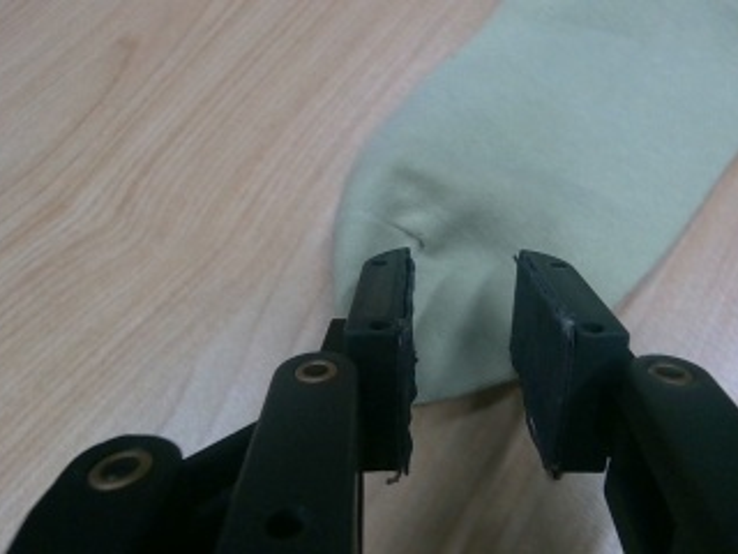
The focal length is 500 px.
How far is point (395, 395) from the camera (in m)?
0.07
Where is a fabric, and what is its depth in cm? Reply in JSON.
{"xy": [554, 151], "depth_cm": 12.9}
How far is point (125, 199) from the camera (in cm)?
13.7
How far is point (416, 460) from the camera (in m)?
0.10
